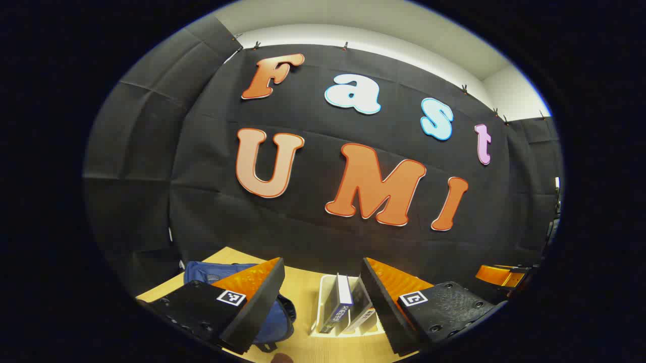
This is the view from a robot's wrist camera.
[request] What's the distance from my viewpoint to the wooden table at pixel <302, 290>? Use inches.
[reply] About 22.2 in.
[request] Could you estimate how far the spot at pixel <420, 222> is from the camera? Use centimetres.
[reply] About 66.3 cm.
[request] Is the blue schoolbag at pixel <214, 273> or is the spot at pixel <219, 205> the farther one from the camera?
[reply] The spot at pixel <219, 205>.
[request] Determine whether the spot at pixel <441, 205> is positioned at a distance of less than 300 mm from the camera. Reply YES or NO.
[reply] NO.
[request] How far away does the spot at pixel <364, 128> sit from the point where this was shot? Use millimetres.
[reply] About 629 mm.
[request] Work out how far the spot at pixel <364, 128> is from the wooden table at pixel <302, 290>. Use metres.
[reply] About 0.845 m.
